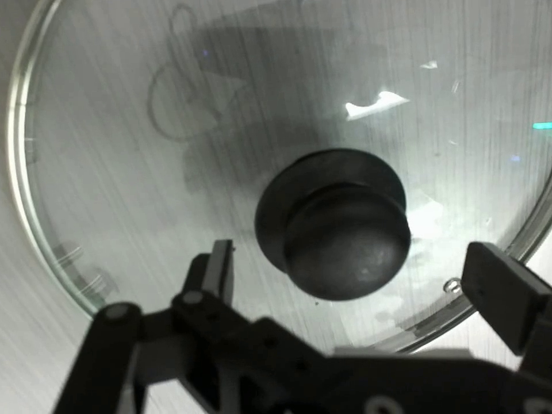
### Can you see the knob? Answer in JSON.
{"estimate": true}

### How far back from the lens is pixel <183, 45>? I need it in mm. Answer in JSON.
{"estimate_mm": 169}

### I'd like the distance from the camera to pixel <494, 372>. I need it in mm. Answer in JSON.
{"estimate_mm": 94}

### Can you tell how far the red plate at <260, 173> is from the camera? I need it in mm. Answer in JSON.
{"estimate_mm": null}

